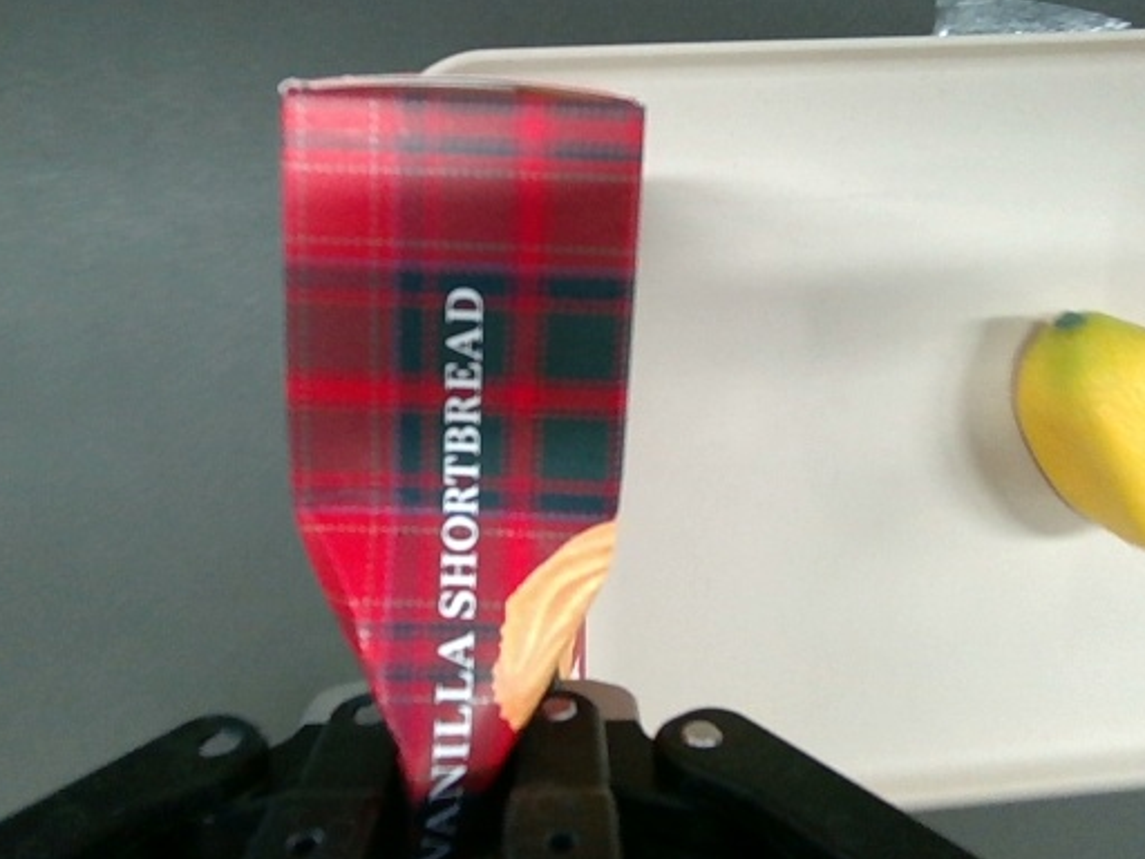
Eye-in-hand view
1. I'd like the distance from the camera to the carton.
It's roughly 10.5 centimetres from the lens.
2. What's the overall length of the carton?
8.2 centimetres.
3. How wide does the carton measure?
Looks like 3.9 centimetres.
